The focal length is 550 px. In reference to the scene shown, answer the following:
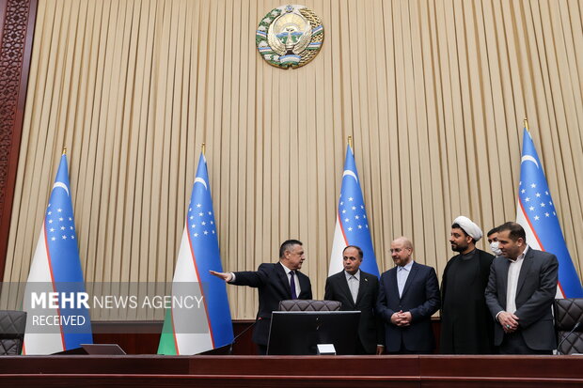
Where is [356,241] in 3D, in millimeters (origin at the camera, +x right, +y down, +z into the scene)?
(519, 381, 4371)

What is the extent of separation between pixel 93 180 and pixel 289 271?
235cm

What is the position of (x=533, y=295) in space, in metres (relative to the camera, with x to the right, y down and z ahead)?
(1.24, 0.52, 2.81)

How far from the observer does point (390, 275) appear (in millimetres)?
3559

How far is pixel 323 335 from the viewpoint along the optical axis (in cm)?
258

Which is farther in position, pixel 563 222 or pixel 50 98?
pixel 50 98

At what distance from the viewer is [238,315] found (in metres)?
4.65

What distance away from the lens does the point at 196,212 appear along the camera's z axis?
4.58 metres

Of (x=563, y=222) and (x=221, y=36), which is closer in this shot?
(x=563, y=222)

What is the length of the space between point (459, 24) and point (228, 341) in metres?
3.46

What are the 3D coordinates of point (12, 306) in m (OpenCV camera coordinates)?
(-2.42, 0.98, 4.77)

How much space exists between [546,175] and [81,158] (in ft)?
13.5

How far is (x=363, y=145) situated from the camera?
493cm

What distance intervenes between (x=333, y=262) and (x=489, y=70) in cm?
222

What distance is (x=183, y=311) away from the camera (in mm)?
4191

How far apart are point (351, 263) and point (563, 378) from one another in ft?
7.04

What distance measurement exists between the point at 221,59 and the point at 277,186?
1413 mm

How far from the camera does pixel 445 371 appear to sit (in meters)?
1.58

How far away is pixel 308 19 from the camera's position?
5309 millimetres

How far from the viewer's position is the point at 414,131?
16.0 ft
